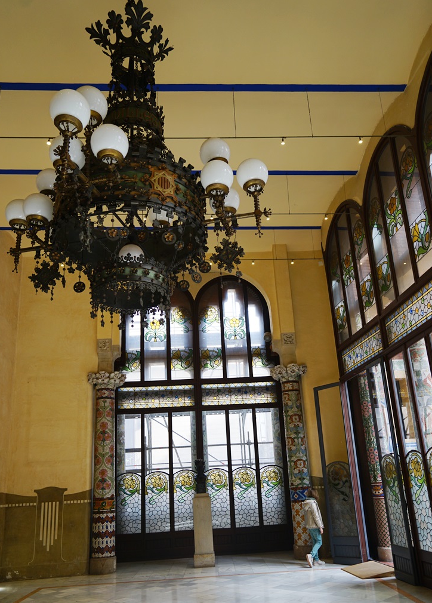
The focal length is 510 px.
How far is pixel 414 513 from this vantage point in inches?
270

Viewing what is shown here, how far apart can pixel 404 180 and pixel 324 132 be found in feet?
4.90

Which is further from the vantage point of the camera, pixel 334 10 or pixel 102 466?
pixel 102 466

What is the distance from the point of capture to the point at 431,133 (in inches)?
247

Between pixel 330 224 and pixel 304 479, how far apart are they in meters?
5.07

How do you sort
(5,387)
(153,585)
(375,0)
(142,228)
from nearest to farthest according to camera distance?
(142,228) < (375,0) < (153,585) < (5,387)

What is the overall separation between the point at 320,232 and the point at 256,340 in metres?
2.75

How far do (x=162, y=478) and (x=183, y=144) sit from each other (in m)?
6.46

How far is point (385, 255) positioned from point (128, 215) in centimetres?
525

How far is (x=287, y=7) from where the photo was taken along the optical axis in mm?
5551

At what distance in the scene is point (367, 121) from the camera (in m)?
7.64

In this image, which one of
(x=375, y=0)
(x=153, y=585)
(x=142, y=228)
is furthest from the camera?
(x=153, y=585)

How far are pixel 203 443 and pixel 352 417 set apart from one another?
10.1 feet

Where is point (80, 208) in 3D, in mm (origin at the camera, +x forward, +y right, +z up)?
(3571, -945, 650)

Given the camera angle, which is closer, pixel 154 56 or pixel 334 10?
pixel 154 56

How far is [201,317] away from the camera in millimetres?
11394

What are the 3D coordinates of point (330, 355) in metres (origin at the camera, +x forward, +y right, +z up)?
(10.68, 2.41, -1.13)

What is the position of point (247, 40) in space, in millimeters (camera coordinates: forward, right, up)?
(5946, 365, 3029)

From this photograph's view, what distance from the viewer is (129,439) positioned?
1048cm

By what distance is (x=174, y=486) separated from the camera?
33.6 ft

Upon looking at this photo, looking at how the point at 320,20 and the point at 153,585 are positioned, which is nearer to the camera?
the point at 320,20

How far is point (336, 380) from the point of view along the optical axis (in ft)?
34.5

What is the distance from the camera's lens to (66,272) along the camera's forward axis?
10.7 meters
